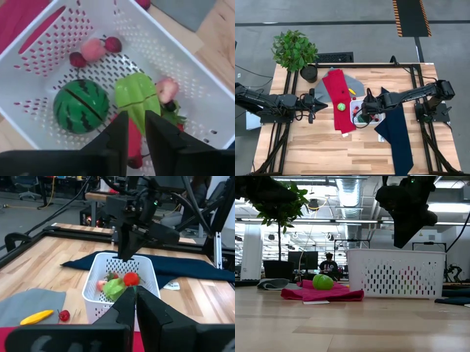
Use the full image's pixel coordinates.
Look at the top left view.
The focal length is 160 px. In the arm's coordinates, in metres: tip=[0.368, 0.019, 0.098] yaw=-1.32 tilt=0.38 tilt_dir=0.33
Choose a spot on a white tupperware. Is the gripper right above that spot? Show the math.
White tupperware: pixel (199, 83)
Spot straight below the gripper: (133, 107)
Offset right in the image ≈ 0.066 m
Offset up in the image ≈ 0.024 m
Image right, in the arm's axes = (cos(yaw), sin(yaw)) = (cos(-1.32), sin(-1.32)) = (0.248, -0.969)
Image up, in the arm's axes = (-sin(yaw), cos(yaw)) = (0.969, 0.248)
Move = offset right * image right + offset up * image up = 0.066 * (0.248, -0.969) + 0.024 * (0.969, 0.248) = (0.040, -0.058) m
Goal = tip + move = (0.368, 0.019) + (0.040, -0.058) = (0.408, -0.039) m
Distance to move = sqrt(0.040^2 + (-0.058)^2) = 0.070 m
Lined up (within 0.02 m)? 0.070 >= 0.02, so no
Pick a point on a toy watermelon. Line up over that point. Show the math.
Toy watermelon: pixel (81, 105)
Spot straight below the gripper: (133, 107)
Offset right in the image ≈ -0.057 m
Offset up in the image ≈ 0.001 m
Image right, in the arm's axes = (cos(yaw), sin(yaw)) = (cos(-1.32), sin(-1.32)) = (0.248, -0.969)
Image up, in the arm's axes = (-sin(yaw), cos(yaw)) = (0.969, 0.248)
Move = offset right * image right + offset up * image up = -0.057 * (0.248, -0.969) + 0.001 * (0.969, 0.248) = (-0.013, 0.055) m
Goal = tip + move = (0.368, 0.019) + (-0.013, 0.055) = (0.355, 0.074) m
Distance to move = sqrt((-0.013)^2 + 0.055^2) = 0.057 m
Already lined up (within 0.02 m)? 0.057 >= 0.02, so no
